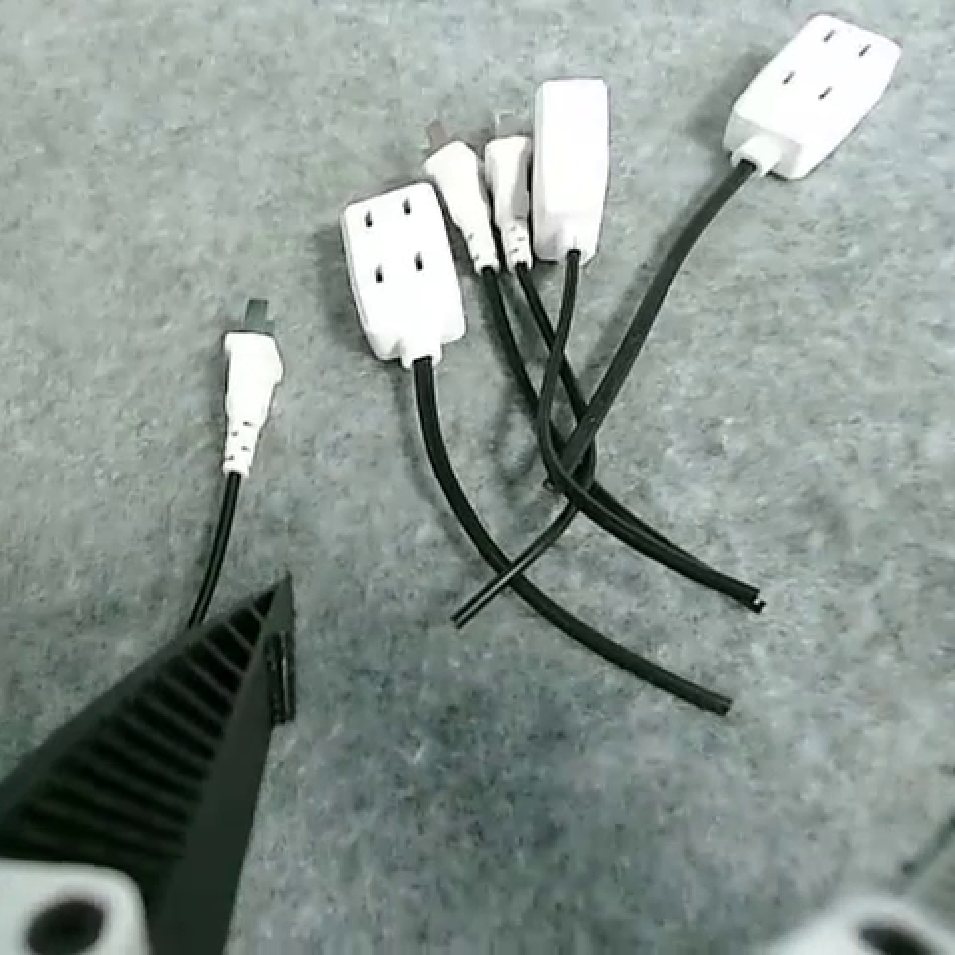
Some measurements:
the side-lying socket seen at [572, 142] physical width: 0.8 in
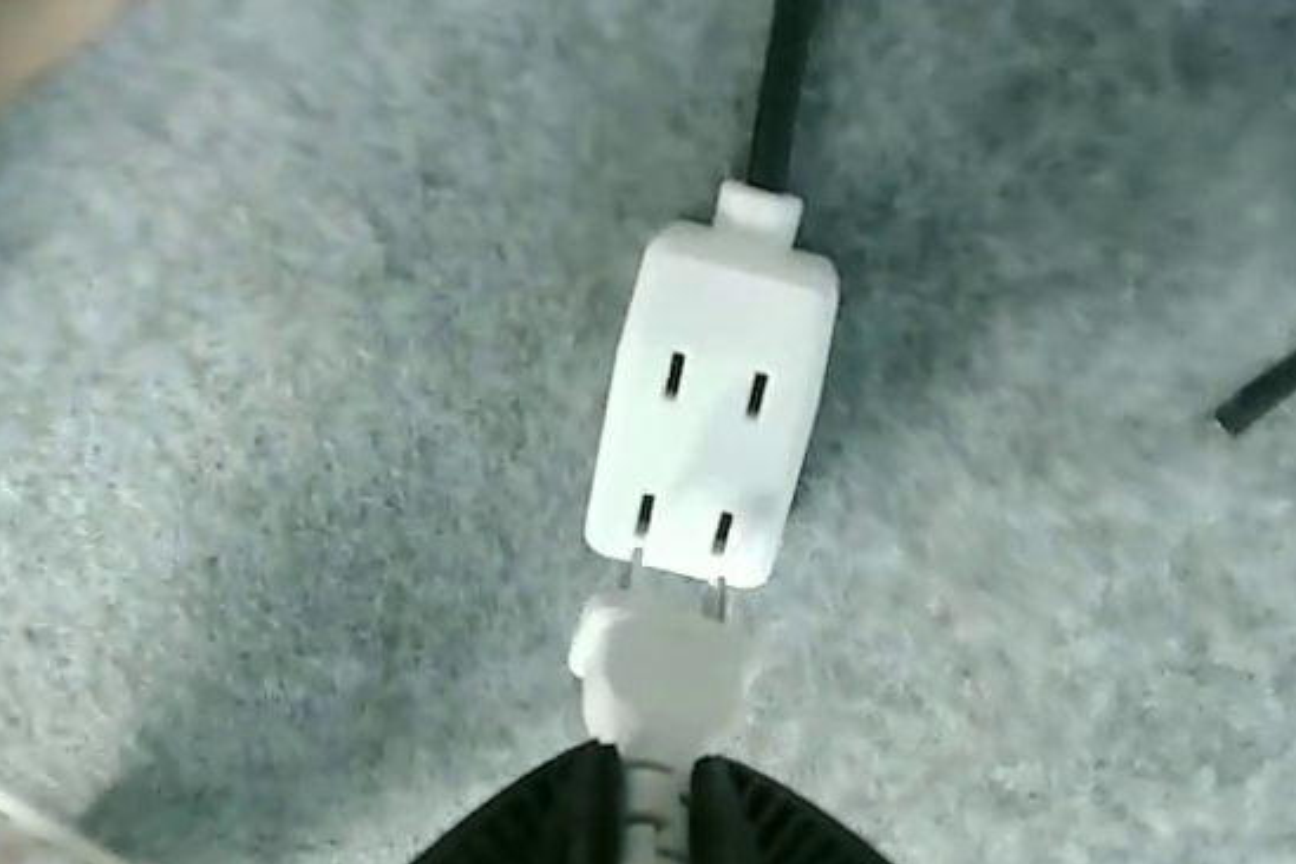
the white outlet socket seen at [709, 426] physical width: 1.1 in
